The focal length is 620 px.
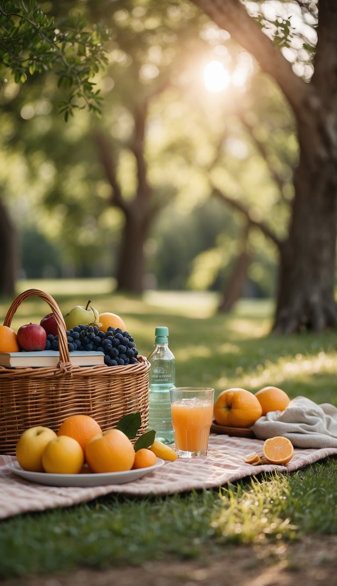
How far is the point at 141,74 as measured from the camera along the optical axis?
48.5ft

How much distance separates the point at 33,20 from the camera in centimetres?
419

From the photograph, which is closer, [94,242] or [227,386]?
[227,386]

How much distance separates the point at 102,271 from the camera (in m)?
59.1

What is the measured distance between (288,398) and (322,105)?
5356 millimetres

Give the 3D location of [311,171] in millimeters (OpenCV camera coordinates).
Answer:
(1998, -1698, 8711)

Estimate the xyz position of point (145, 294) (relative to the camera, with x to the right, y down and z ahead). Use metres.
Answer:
(-1.00, 0.07, 27.20)

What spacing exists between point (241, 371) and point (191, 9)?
7378mm

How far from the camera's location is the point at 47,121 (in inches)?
651

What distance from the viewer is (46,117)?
15.8 metres

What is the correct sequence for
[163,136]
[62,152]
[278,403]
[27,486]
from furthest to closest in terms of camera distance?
1. [163,136]
2. [62,152]
3. [278,403]
4. [27,486]

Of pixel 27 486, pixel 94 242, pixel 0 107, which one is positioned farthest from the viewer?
pixel 94 242

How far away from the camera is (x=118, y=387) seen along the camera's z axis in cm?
307

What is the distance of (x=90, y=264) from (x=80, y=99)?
10.7m

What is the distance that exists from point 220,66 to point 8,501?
11.1 metres

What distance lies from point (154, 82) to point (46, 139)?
10.7 ft

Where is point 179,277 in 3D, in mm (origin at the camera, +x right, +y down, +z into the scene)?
(904, -1258, 50438)

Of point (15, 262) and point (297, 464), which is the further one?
point (15, 262)

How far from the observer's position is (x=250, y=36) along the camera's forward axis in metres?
6.80

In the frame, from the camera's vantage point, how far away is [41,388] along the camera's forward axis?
2.90 meters

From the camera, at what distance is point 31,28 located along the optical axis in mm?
4230

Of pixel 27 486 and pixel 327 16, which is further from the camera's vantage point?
pixel 327 16

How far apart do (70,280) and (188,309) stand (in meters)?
23.8
